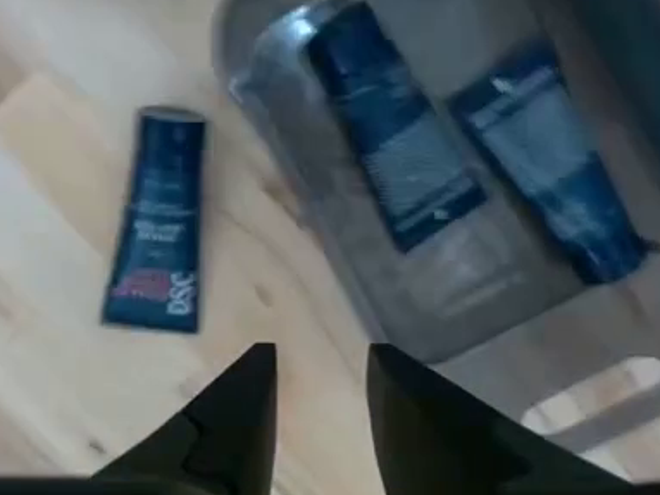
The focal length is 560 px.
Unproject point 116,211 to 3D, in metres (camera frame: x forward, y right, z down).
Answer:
(0.245, -0.097, -0.016)

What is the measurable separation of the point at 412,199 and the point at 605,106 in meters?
0.096

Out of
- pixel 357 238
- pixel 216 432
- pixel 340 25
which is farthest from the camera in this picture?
pixel 357 238

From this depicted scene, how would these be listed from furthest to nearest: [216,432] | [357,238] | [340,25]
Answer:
[357,238], [340,25], [216,432]

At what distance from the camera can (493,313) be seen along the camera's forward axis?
272 millimetres

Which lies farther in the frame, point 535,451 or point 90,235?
point 90,235

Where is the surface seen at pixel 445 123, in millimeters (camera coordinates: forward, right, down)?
(238, 46, -50)

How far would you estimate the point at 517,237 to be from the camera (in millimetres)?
265

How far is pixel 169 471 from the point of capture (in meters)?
0.058

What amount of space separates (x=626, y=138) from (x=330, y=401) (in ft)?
0.588

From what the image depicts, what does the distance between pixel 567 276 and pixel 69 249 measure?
0.754 ft

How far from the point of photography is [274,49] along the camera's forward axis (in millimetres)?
237

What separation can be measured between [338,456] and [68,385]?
141mm

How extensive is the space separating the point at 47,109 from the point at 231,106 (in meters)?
0.080

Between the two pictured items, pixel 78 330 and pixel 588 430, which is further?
pixel 588 430

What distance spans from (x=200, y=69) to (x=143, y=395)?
0.156m

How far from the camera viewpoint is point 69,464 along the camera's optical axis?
27.0cm

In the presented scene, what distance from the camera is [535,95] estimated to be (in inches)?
9.42

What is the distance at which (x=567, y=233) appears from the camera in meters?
0.248

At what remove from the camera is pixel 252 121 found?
0.245m

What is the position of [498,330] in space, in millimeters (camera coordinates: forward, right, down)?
(274, 79, 40)

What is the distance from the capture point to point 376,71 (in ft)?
0.725

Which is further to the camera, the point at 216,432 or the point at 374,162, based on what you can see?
the point at 374,162
